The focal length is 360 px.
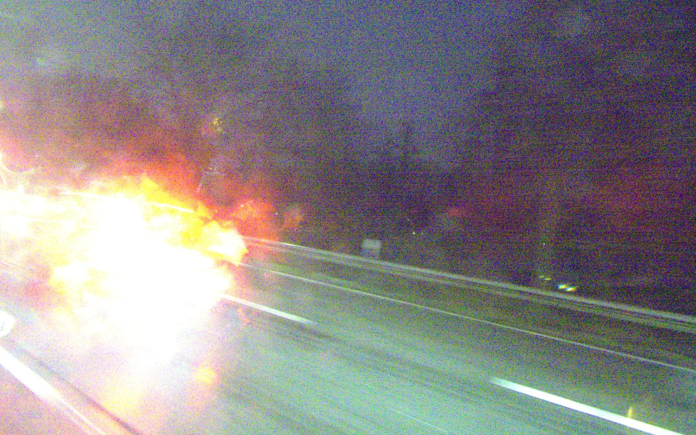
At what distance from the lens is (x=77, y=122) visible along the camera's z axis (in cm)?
2777

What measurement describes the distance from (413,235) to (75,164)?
2814cm

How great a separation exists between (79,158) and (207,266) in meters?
29.7

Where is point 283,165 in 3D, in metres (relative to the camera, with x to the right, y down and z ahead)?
(-3.22, -2.87, 17.36)

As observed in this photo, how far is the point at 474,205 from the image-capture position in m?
47.5

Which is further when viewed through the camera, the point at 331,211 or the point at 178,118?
the point at 178,118

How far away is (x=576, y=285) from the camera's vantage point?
11017mm

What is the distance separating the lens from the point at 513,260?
11075 mm

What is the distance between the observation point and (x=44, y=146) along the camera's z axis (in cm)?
3019

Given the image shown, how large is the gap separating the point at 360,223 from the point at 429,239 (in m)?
3.87

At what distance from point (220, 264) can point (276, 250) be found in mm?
6071

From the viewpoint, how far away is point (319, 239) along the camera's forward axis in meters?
15.6

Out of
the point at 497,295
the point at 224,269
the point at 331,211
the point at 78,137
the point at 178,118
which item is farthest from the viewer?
the point at 78,137

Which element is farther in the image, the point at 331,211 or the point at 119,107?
the point at 119,107

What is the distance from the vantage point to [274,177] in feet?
56.1

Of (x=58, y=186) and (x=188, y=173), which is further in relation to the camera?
(x=58, y=186)

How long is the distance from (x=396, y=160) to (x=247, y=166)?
28.9 m

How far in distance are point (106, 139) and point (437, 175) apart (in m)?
26.1

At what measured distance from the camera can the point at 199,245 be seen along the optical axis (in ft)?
15.6

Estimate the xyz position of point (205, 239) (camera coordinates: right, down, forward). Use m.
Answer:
(-1.95, 0.16, 4.83)

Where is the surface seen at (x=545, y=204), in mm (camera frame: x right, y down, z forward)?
(7310, -803, 13336)

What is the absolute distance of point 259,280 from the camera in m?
9.04

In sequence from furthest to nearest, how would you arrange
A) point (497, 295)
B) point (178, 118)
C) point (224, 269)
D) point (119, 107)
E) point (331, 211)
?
1. point (119, 107)
2. point (178, 118)
3. point (331, 211)
4. point (497, 295)
5. point (224, 269)
